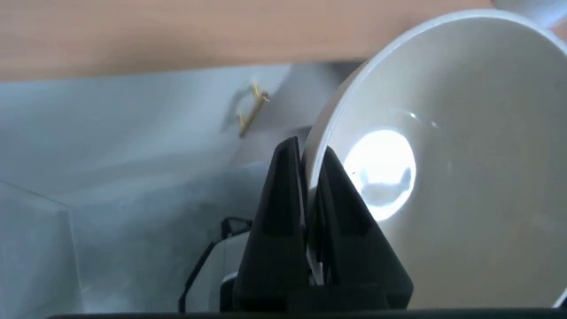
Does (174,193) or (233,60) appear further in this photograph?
(174,193)

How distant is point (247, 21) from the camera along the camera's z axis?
0.783 ft

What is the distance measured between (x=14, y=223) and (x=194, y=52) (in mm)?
545

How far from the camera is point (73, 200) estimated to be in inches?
28.98

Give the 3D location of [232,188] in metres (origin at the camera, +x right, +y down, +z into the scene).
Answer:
(-0.175, 0.086, 0.993)

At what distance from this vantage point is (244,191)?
100.7 centimetres

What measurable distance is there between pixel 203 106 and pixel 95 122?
112 mm

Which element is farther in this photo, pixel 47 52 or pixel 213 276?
pixel 213 276

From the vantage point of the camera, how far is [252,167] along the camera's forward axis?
3.396 ft

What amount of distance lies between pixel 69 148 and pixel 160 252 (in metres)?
0.61

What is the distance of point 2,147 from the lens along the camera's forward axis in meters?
0.29

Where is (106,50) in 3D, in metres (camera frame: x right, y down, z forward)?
(-0.118, -0.075, 0.191)

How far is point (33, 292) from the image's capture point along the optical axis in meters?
0.54

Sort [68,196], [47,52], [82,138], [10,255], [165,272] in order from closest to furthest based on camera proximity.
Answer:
1. [47,52]
2. [82,138]
3. [10,255]
4. [68,196]
5. [165,272]

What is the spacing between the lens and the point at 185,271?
0.89 m

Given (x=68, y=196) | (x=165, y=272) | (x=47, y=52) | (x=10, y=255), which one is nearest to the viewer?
(x=47, y=52)

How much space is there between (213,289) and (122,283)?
32.7 centimetres

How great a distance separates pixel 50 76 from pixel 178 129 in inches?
8.80

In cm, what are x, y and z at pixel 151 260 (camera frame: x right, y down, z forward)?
(-39.7, 29.1, 86.0)

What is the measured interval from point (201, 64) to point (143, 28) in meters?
0.05

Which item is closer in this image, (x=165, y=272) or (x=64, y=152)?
(x=64, y=152)

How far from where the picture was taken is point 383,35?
0.29 metres

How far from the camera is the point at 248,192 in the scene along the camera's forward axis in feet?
3.32
